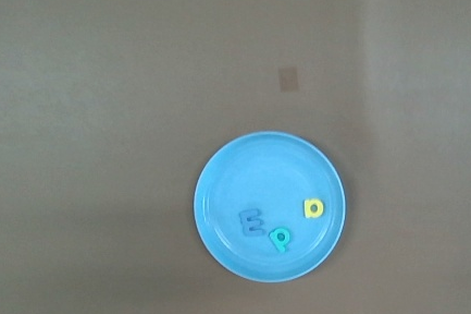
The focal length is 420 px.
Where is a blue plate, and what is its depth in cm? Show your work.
Pixel: (269, 198)
Edge pixels: (194, 207), (345, 207)
Apparent size = 345 - 194 = 151 px
Actual size ≈ 19.7 cm
Depth = focal length * actual size / apparent size = 420 * 19.7 / 151 = 54.8 cm
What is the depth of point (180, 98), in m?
0.548
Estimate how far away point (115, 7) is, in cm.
52.9
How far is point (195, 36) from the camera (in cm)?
53.4
